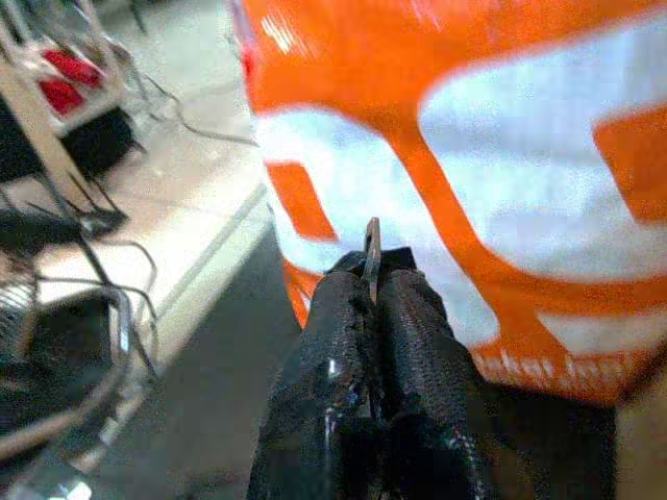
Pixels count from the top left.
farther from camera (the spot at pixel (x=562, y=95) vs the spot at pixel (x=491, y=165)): The spot at pixel (x=491, y=165)
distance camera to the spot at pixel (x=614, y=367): 27.1 cm
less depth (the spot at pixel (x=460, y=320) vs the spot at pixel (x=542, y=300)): The spot at pixel (x=542, y=300)
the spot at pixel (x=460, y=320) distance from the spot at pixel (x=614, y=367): 10.4 cm
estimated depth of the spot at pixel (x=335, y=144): 23.7 cm
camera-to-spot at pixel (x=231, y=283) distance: 46.9 cm
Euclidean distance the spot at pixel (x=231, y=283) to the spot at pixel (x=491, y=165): 34.4 cm
